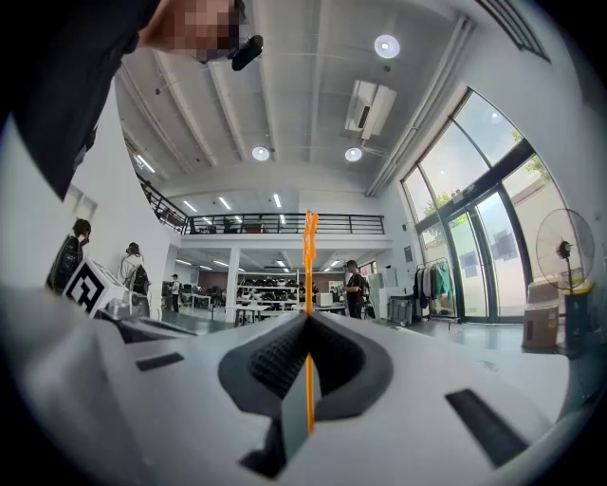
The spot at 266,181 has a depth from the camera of 5.85 m.
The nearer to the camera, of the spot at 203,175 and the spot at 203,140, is the spot at 203,140.
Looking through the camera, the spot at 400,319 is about 3.33 m away.
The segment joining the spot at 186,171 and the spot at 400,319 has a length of 11.11 m.
